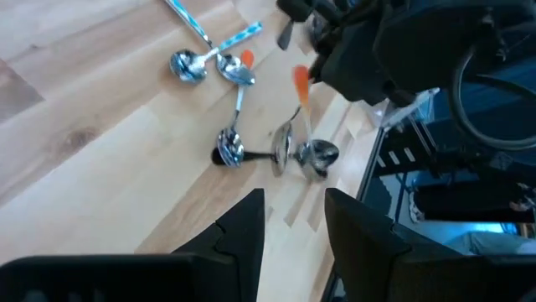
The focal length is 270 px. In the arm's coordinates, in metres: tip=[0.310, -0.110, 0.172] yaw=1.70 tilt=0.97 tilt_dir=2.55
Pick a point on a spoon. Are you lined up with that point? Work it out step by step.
Spoon: pixel (229, 142)
Where the gripper would land if lowered vertically: (138, 222)
Error right in the picture: about 0.078 m
Error up in the picture: about 0.089 m
Picture right, in the arm's axes = (cos(yaw), sin(yaw)) = (cos(1.70), sin(1.70)) = (-0.129, 0.992)
Picture up, in the arm's axes = (-sin(yaw), cos(yaw)) = (-0.992, -0.129)
Move = error right * picture right + error up * picture up = 0.078 * (-0.129, 0.992) + 0.089 * (-0.992, -0.129) = (-0.098, 0.066) m
New position = tip + move = (0.310, -0.110) + (-0.098, 0.066) = (0.212, -0.044) m
Distance to move = sqrt((-0.098)^2 + 0.066^2) = 0.118 m
Lined up (within 0.02 m)? 0.118 >= 0.02, so no
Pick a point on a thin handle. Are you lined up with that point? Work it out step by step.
Thin handle: pixel (254, 29)
Where the gripper would land if lowered vertically: (138, 222)
Error right in the picture: about 0.110 m
Error up in the picture: about 0.265 m
Picture right, in the arm's axes = (cos(yaw), sin(yaw)) = (cos(1.70), sin(1.70)) = (-0.129, 0.992)
Picture up, in the arm's axes = (-sin(yaw), cos(yaw)) = (-0.992, -0.129)
Move = error right * picture right + error up * picture up = 0.110 * (-0.129, 0.992) + 0.265 * (-0.992, -0.129) = (-0.277, 0.075) m
New position = tip + move = (0.310, -0.110) + (-0.277, 0.075) = (0.033, -0.035) m
Distance to move = sqrt((-0.277)^2 + 0.075^2) = 0.287 m
Lined up (within 0.02 m)? 0.287 >= 0.02, so no
